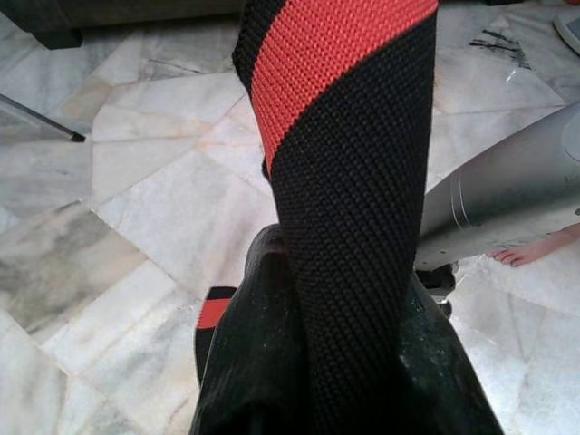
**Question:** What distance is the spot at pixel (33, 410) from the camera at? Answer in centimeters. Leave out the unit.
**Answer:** 80.3

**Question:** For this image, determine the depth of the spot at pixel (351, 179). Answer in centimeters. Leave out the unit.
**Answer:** 5.6

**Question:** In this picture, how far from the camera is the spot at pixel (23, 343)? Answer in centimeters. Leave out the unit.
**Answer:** 86.9

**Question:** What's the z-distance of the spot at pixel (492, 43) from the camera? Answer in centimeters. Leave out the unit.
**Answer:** 127.8

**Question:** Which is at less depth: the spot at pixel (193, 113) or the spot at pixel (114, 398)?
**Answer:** spot at pixel (114, 398)

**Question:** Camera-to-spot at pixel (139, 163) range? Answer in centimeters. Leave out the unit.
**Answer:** 106.5

